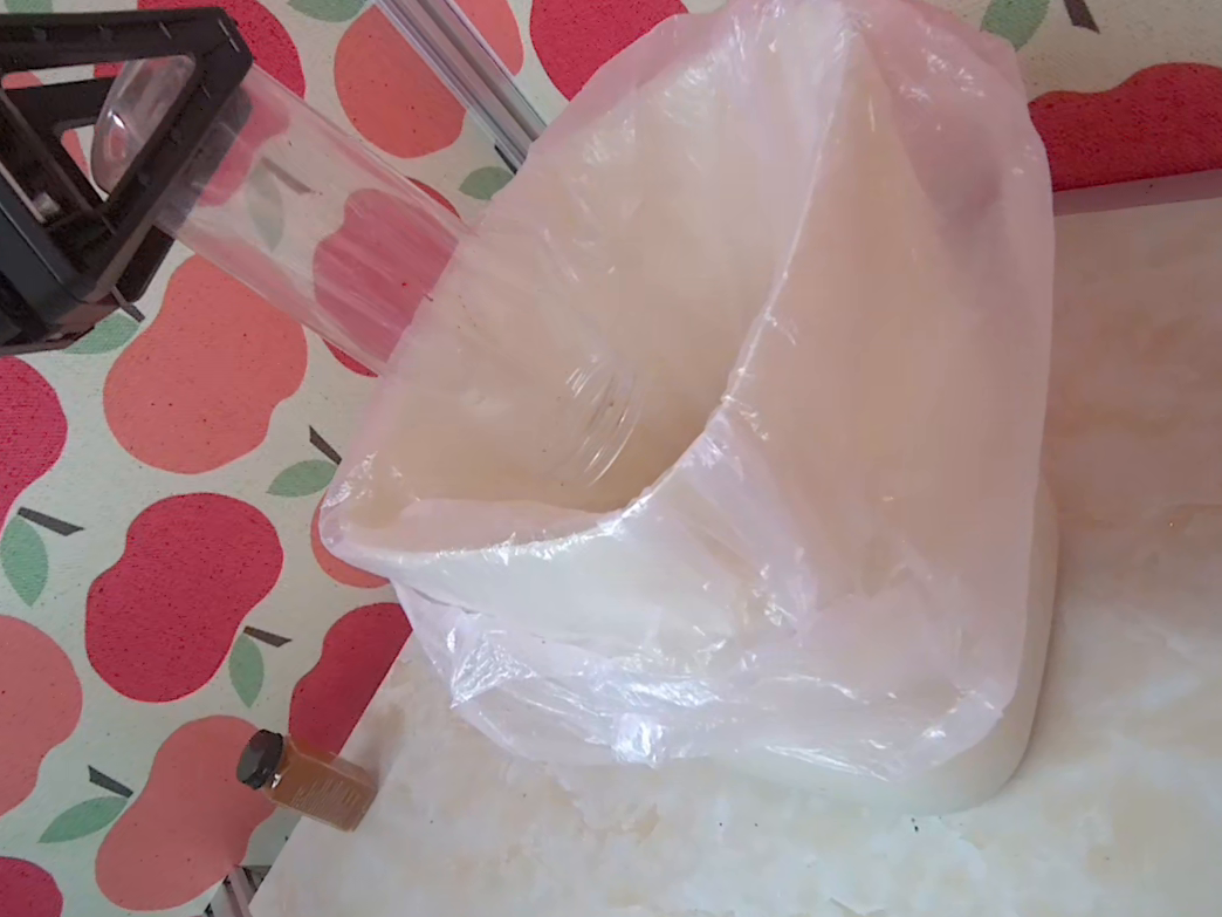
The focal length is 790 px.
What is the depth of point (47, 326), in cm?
18.9
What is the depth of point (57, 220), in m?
0.17
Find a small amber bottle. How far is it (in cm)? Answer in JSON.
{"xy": [303, 780], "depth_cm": 64.4}
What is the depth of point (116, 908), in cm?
73.4
